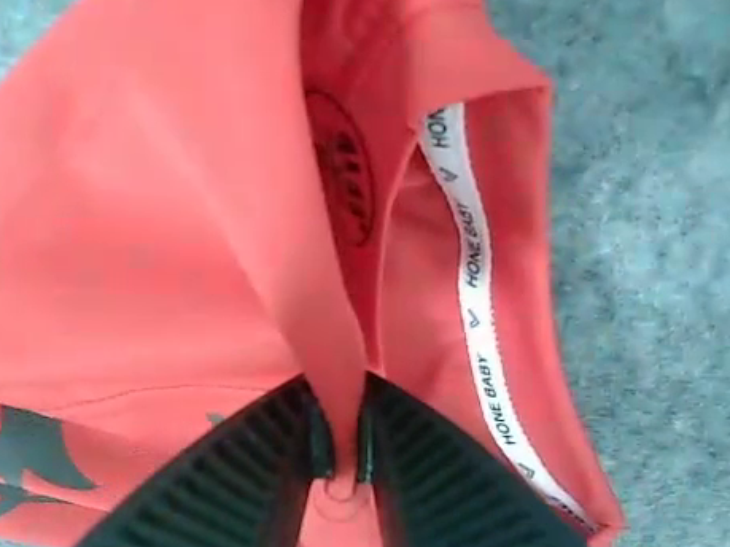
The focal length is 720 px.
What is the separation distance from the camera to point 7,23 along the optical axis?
0.490 ft

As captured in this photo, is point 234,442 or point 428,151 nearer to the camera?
point 234,442

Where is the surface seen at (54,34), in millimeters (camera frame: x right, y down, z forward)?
(-59, -46, 141)

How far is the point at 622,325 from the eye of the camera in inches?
6.99

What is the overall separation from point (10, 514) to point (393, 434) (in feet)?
0.42

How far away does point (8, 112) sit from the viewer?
0.14m

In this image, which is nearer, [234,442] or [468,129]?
[234,442]

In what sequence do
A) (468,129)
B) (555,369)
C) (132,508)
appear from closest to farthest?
(132,508) < (468,129) < (555,369)

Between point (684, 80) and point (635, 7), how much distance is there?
0.062 feet

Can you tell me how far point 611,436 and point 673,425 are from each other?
0.055 feet

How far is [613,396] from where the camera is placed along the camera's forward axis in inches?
7.49

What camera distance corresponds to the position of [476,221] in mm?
151

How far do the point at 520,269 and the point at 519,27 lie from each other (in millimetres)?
49

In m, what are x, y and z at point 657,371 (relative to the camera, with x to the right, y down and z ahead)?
(0.076, 0.026, 0.184)

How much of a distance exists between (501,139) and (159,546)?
0.09 metres

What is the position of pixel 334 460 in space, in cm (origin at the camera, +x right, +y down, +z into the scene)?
(-0.5, 3.3, 12.6)

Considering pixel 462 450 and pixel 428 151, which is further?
pixel 428 151

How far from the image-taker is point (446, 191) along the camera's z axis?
0.15 meters

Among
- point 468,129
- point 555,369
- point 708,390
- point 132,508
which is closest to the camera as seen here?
point 132,508

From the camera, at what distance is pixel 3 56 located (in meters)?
0.15

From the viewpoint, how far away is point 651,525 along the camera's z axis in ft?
0.71

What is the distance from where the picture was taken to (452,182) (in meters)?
0.15
